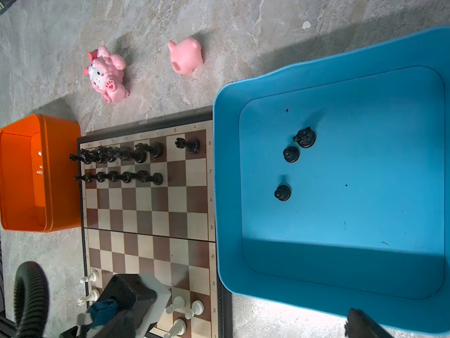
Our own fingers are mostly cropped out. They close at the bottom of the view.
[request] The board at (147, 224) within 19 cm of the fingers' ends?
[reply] No.
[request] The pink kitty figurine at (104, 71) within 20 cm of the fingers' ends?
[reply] No.
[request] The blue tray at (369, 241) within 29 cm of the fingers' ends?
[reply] Yes.
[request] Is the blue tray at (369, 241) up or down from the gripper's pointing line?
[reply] Down.
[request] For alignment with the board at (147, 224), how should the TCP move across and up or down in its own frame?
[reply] Left: 12.6 cm / down: 9.1 cm.
